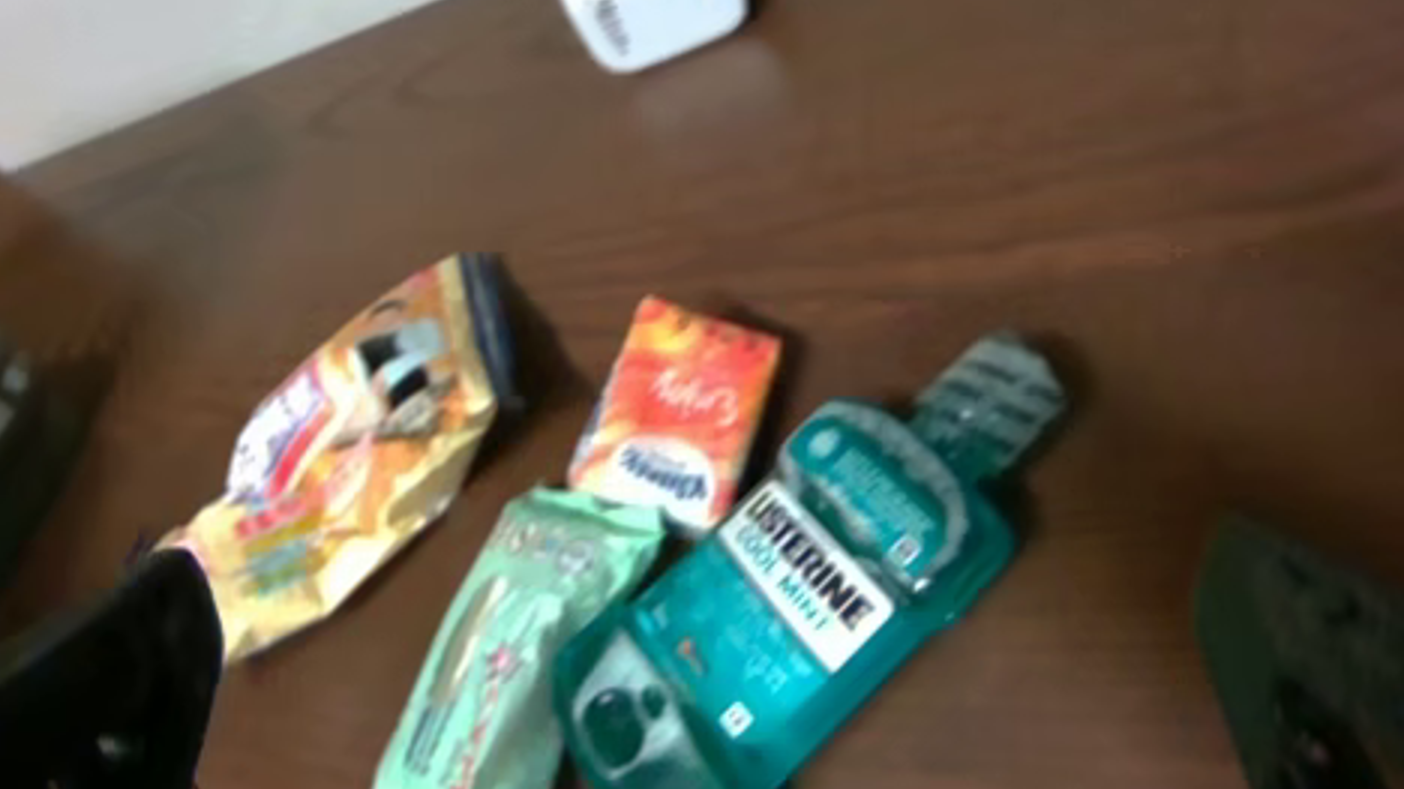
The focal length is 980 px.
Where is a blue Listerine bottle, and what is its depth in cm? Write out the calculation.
Position in the image: (712, 679)
Edges: (748, 500), (899, 662)
Size in pixels = √((899 - 748)² + (662 - 500)²) = 221 px
Real size ≈ 6.1 cm
Depth = focal length · real size / size in pixels = 980 · 6.1 / 221 = 27.0 cm
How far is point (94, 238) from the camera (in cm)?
74.6
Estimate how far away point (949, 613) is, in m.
0.263
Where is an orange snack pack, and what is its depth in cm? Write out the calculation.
Position in the image: (661, 457)
Edges: (643, 502), (716, 321)
Size in pixels = √((716 - 643)² + (502 - 321)²) = 195 px
Real size ≈ 6.6 cm
Depth = focal length · real size / size in pixels = 980 · 6.6 / 195 = 33.2 cm
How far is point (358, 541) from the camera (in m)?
0.375
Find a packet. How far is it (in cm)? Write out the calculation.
Position in the image: (361, 439)
Edges: (289, 383), (419, 528)
Size in pixels = √((419 - 289)² + (528 - 383)²) = 195 px
Real size ≈ 8.0 cm
Depth = focal length · real size / size in pixels = 980 · 8.0 / 195 = 40.2 cm
